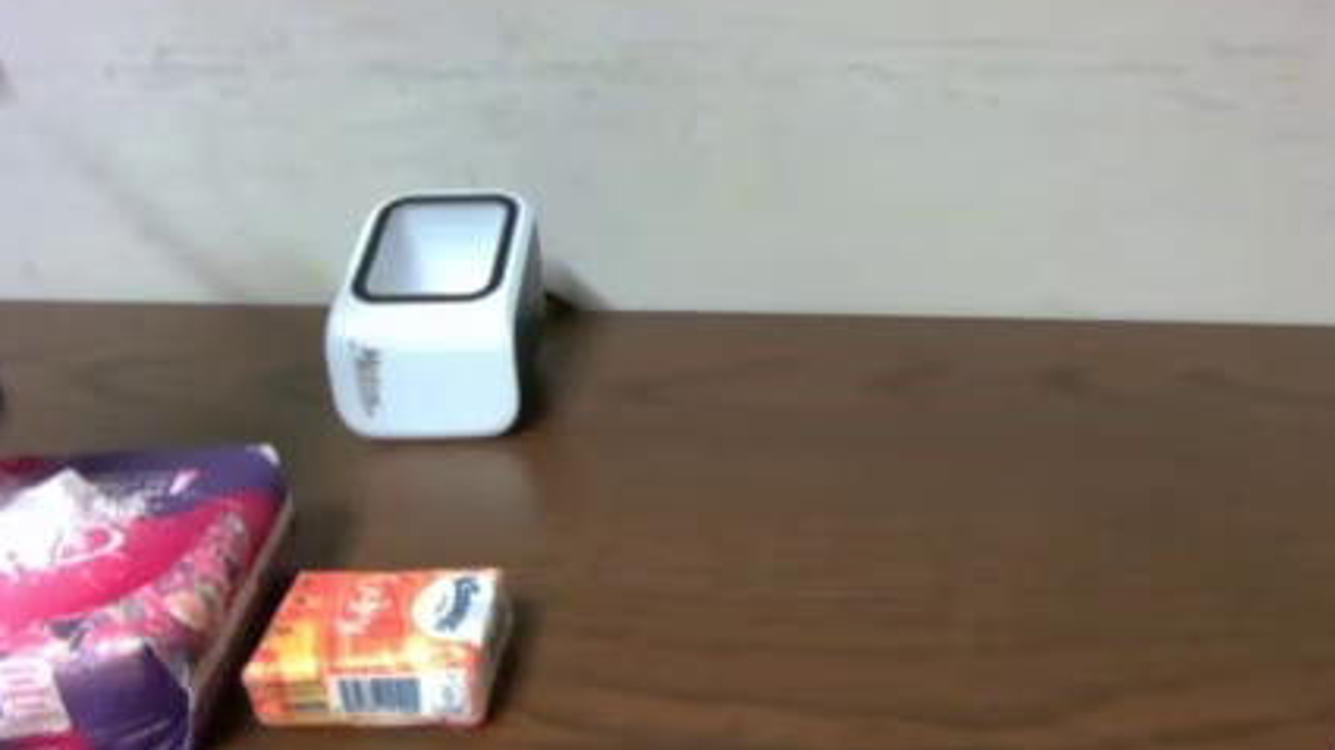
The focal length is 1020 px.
The overall length of the bar wrapper seen at [375, 657] works out to 73 mm.
In this image, the depth of the bar wrapper seen at [375, 657] is roughly 310 mm.
The width across the bar wrapper seen at [375, 657] works out to 50 mm.
